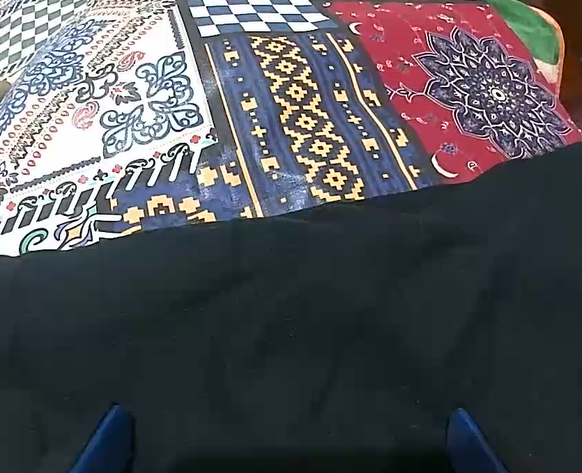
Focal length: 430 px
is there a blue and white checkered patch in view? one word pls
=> Yes
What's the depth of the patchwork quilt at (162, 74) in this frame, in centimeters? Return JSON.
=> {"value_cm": 20.9}
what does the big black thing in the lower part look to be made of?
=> It looks like plain black fabric.
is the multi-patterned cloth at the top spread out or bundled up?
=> It's spread out mostly flat.
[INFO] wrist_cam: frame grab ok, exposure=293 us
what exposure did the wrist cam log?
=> 293 us
